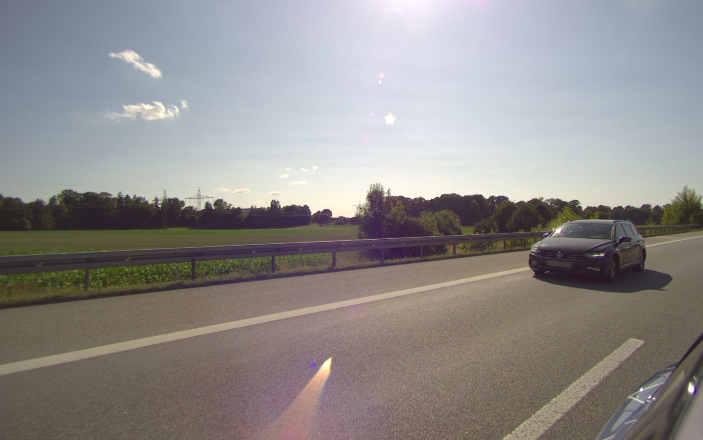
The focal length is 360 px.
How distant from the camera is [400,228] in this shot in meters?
43.1

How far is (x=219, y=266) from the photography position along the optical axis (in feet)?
77.1

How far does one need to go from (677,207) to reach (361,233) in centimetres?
5208

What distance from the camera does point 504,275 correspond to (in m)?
9.23

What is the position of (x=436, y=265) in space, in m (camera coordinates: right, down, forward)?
(2.53, 1.28, 10.75)

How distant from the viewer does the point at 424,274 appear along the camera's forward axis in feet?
30.2

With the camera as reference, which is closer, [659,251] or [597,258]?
[597,258]

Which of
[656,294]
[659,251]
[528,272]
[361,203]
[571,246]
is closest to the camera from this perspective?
[656,294]

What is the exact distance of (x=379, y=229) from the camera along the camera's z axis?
40.6 meters

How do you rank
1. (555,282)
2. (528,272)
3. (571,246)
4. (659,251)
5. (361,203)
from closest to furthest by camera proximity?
1. (555,282)
2. (571,246)
3. (528,272)
4. (659,251)
5. (361,203)

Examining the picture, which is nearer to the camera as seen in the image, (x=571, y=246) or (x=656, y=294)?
(x=656, y=294)

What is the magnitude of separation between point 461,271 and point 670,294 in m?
4.15

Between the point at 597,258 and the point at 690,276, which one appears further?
the point at 690,276

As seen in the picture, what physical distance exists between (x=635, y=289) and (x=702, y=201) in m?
69.2

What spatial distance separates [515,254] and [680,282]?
568 centimetres

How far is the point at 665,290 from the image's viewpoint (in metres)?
7.53

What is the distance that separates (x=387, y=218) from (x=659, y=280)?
3743cm

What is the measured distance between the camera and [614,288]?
7.63 meters

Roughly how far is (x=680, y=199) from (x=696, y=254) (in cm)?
5916

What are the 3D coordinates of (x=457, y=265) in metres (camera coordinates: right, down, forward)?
(3.14, 1.28, 10.78)

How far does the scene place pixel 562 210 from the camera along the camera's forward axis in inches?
1188

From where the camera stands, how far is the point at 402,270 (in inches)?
385

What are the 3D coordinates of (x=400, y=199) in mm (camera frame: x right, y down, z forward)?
(6380, -2547, 46783)
